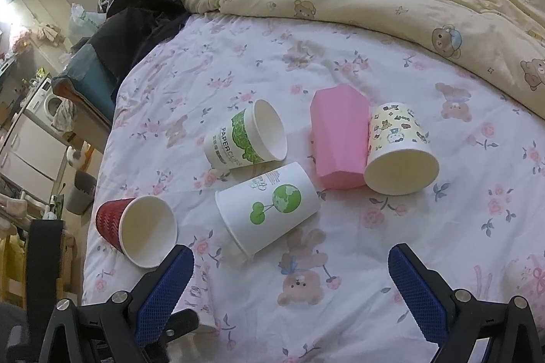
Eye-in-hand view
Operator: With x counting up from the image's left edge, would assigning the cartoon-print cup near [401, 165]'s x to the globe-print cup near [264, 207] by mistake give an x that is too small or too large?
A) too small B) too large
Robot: B
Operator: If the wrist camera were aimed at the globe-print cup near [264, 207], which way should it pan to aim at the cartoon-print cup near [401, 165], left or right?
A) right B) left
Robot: A
